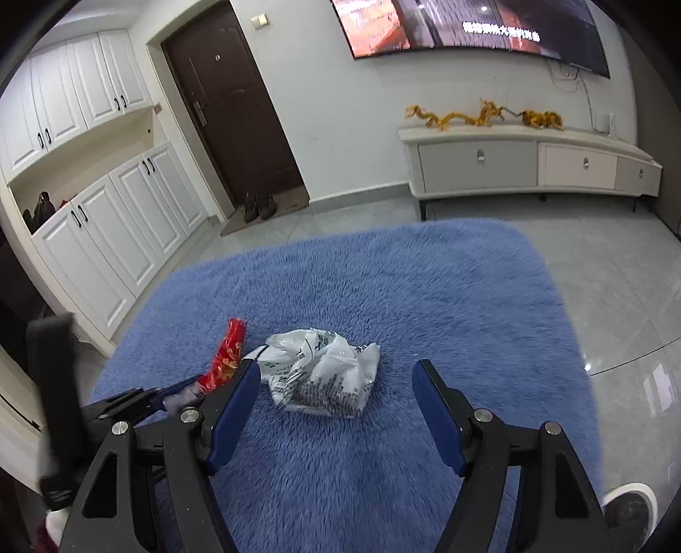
> Camera-to-spot at (289, 349) range?
Approximately 0.167 m.
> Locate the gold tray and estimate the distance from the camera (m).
No gold tray visible.
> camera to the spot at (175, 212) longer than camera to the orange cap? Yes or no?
Can't see any orange cap.
> At which pixel can you see the red wrapper, and how far away, in m?
(228, 357), 0.203 m
> The white bag is how far from the camera?
Approximately 0.150 m.
